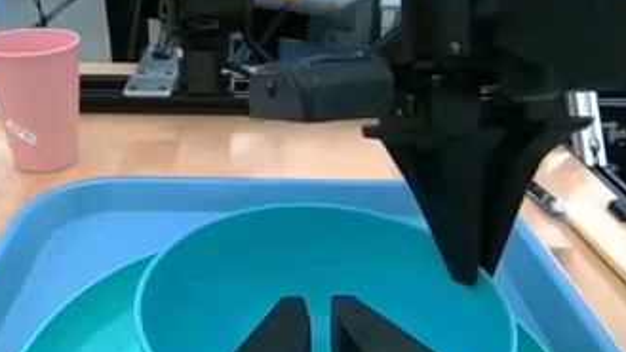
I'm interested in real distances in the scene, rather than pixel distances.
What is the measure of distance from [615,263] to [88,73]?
608mm

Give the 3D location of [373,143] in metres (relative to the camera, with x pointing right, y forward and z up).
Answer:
(0.058, 0.620, 0.031)

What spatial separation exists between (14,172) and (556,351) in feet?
1.448

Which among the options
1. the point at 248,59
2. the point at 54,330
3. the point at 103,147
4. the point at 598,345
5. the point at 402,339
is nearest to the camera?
the point at 402,339

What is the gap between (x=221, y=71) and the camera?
2.199ft

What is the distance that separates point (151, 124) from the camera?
628 mm

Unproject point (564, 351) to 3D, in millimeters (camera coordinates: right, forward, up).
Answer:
(137, 348, -97)

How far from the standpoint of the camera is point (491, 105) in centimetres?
25.1

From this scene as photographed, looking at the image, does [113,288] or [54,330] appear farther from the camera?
[113,288]

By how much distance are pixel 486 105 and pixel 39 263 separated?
0.304 m

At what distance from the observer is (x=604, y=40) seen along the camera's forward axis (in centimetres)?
19.9

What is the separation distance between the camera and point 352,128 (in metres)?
0.654

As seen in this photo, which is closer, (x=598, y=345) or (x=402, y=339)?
(x=402, y=339)

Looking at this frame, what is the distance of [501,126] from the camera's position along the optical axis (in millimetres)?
252

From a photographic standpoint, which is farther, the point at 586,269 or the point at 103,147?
the point at 103,147

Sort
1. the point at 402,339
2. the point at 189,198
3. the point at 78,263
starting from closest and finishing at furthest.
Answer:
1. the point at 402,339
2. the point at 78,263
3. the point at 189,198

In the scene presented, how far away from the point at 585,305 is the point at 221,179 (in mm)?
260

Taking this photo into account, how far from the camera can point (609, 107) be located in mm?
705

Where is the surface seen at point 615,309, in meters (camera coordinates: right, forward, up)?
(0.189, 0.402, -0.084)

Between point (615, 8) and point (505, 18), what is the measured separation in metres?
0.043

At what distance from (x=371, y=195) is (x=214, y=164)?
0.514ft

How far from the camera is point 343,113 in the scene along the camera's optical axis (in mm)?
212

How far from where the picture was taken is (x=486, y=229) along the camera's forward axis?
0.877 feet
